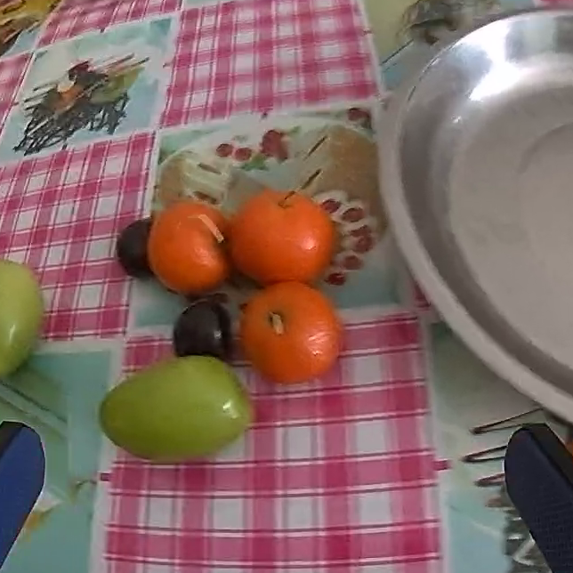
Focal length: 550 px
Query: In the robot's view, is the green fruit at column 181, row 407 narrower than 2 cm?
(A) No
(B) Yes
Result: A
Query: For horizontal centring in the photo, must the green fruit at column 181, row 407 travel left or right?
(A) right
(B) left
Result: A
